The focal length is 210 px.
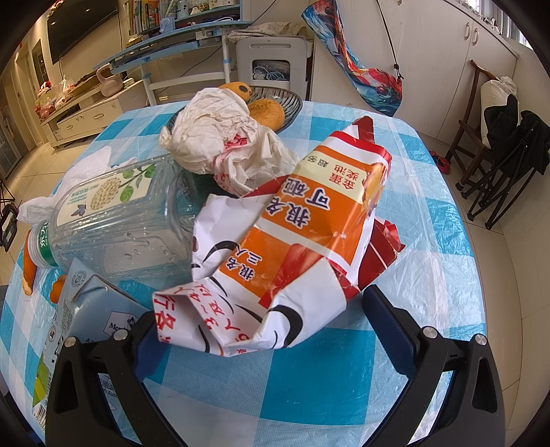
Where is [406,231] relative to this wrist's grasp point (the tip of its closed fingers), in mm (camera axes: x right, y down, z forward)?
(92, -36, 0)

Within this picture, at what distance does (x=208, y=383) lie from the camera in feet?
0.272

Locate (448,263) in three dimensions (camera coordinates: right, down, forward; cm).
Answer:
(12.4, 2.3, 11.2)

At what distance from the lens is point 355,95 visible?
2.668ft

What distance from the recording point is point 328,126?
0.673ft

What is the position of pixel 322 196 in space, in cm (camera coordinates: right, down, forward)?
(2.1, -1.5, 8.9)

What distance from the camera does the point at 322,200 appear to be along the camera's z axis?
88mm

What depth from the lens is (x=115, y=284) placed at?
0.355ft

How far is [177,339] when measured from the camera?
0.061 metres

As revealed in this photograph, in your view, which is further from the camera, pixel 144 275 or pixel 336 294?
pixel 144 275

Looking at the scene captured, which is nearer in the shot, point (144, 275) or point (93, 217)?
point (93, 217)

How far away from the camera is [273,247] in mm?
82

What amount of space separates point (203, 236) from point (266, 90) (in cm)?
23.2

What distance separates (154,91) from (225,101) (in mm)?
1434

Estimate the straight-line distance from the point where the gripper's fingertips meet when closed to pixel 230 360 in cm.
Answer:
5.3

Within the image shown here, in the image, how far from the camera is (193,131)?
0.321 ft

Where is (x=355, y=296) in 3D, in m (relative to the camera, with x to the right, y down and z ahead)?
(0.045, 0.036, 0.108)

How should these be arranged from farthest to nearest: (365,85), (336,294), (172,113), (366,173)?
(365,85) > (172,113) > (366,173) > (336,294)

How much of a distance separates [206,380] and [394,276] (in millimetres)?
121

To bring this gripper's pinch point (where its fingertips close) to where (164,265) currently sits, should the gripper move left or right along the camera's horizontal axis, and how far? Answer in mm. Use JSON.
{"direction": "left", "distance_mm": 63}

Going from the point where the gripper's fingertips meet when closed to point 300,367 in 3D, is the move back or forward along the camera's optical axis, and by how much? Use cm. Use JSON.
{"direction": "back", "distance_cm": 4.1}

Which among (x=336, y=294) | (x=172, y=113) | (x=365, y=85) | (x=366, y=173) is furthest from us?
(x=365, y=85)

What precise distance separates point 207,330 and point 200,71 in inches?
55.66

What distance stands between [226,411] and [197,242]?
0.085 meters

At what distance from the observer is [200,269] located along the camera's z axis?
0.082 m

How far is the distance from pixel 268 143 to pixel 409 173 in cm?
13.7
